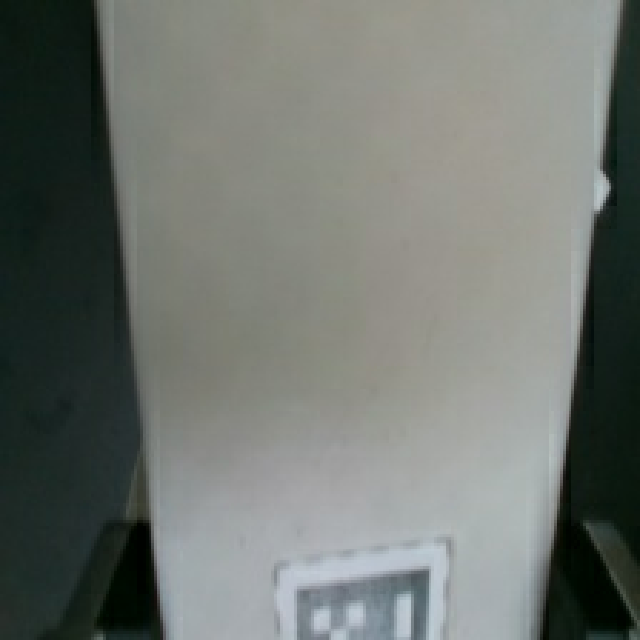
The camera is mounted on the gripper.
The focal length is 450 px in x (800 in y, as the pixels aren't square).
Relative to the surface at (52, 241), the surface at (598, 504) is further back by 13.7 cm.
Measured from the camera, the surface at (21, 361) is 20.9 cm away.
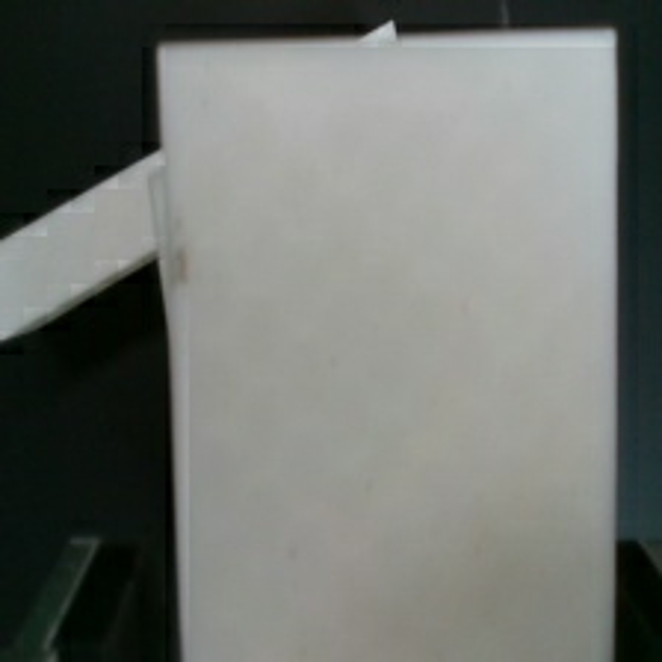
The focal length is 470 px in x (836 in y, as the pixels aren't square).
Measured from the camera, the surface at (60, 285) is 18.4 cm away.
